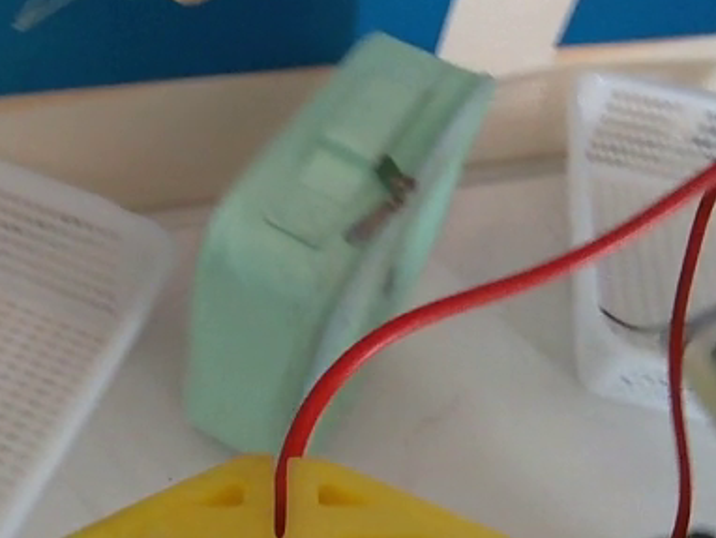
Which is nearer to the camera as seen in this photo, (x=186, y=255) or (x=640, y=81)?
(x=186, y=255)

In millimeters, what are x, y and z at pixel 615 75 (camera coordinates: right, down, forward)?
(248, -188, 735)

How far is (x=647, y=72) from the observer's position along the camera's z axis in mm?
790

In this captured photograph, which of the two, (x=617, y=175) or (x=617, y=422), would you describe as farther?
(x=617, y=175)

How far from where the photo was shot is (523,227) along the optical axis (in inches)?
28.76

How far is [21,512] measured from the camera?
0.375 meters

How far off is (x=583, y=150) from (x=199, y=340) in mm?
402

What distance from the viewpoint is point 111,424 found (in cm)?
51.8

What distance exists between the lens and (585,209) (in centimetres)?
61.4

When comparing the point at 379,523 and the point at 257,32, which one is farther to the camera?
the point at 257,32

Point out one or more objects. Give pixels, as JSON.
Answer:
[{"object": "red cable", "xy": [298, 430]}]

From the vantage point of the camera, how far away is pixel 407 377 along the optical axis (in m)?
0.597

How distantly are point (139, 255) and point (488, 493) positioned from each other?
11.84 inches

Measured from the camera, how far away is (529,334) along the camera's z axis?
64.7 cm

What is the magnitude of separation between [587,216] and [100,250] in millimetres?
380

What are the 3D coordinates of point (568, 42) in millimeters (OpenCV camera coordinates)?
(198, -216, 713)

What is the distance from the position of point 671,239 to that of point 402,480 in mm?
386

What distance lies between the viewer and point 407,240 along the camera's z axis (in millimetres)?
477
